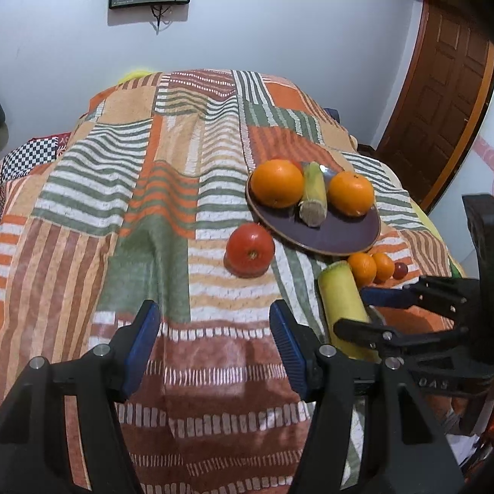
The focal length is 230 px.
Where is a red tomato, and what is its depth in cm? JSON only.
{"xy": [249, 249], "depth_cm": 20.3}
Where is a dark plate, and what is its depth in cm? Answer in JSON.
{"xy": [340, 235], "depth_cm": 26.0}
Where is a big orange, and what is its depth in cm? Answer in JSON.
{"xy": [277, 182], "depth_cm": 24.4}
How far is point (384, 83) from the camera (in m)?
1.248
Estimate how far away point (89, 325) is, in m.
0.161
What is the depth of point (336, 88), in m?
1.282
